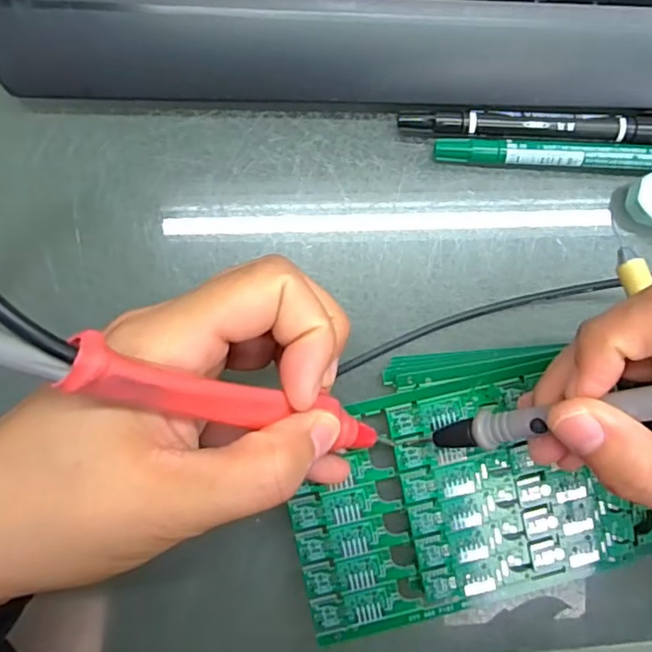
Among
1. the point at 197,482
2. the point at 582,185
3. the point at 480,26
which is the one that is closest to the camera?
the point at 197,482

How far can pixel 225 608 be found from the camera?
0.792 ft

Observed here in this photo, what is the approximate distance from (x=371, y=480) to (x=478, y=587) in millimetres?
60

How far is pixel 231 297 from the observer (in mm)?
165

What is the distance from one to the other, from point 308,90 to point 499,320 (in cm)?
11.6

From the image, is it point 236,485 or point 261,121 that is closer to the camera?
point 236,485

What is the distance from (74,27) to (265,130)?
0.235 feet

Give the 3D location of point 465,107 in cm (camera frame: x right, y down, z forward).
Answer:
(5.5, -8.6, 22.7)

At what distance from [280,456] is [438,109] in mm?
148

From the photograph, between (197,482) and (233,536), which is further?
(233,536)

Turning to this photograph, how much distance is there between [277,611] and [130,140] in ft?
0.632

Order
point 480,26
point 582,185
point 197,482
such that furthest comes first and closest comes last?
1. point 582,185
2. point 480,26
3. point 197,482

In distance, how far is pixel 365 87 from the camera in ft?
0.739

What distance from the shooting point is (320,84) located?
22.3cm

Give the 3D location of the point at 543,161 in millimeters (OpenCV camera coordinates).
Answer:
(88, -66, 228)

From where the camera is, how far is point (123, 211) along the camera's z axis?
23.5cm

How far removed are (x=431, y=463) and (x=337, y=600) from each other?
0.206ft

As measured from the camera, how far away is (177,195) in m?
0.234

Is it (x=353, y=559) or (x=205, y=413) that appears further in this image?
(x=353, y=559)

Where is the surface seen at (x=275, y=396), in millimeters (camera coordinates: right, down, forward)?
(-14, 20, 173)

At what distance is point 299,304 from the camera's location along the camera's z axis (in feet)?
0.567

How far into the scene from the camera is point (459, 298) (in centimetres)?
23.6

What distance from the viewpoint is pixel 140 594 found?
0.801ft
